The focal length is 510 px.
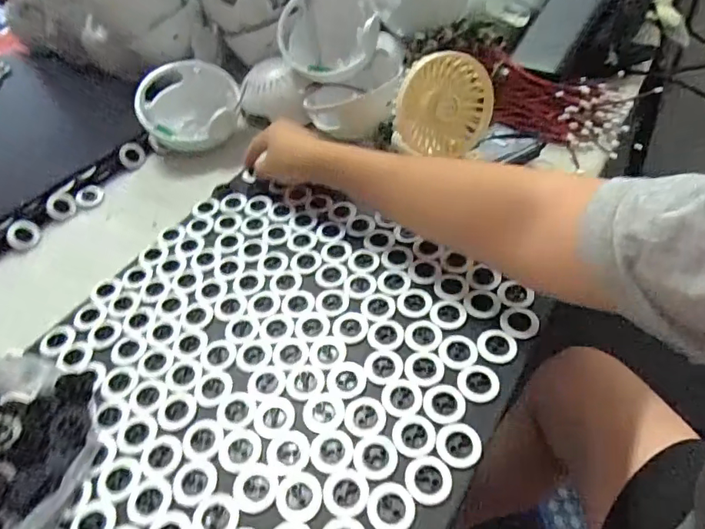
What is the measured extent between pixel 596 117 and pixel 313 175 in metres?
0.34

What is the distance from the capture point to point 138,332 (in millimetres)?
425

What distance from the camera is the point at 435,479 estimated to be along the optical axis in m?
0.32

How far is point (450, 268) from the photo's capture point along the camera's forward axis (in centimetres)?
44.5

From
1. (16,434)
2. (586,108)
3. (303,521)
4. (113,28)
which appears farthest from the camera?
(113,28)

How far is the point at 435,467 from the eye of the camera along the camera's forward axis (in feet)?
1.07

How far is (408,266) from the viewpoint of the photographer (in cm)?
45.2

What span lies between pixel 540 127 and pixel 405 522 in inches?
17.92

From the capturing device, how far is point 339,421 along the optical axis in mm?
353

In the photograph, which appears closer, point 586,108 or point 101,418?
point 101,418

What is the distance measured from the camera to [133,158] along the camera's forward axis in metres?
0.61

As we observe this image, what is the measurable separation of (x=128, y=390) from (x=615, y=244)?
1.140 feet

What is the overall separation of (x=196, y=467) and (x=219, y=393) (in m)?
0.06

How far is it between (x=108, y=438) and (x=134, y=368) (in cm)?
5.8

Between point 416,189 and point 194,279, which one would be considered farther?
point 194,279

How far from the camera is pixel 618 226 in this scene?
289 mm

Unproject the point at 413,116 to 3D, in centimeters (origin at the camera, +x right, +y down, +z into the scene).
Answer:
(5.3, -12.9, 45.0)

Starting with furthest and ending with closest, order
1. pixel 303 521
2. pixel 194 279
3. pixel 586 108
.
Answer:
pixel 586 108, pixel 194 279, pixel 303 521

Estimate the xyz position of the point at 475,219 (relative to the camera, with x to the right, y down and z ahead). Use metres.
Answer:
(0.089, -0.032, 0.371)

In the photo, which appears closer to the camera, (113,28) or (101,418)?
(101,418)

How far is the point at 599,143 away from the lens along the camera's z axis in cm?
57.3

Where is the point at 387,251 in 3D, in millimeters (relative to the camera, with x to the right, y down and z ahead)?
(32, -12, 467)

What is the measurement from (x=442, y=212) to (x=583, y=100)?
33.0 centimetres
